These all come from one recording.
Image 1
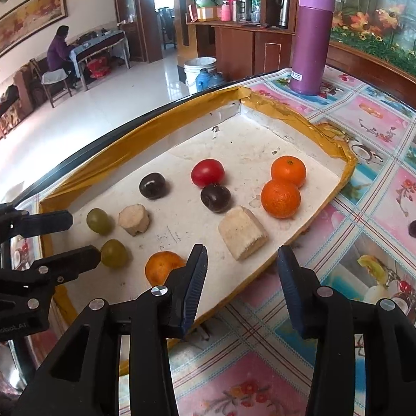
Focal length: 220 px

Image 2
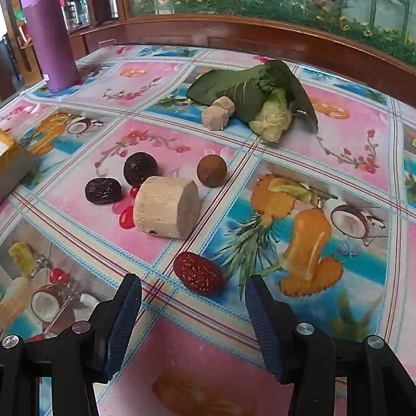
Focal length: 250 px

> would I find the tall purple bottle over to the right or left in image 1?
right
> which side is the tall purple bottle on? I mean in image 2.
left
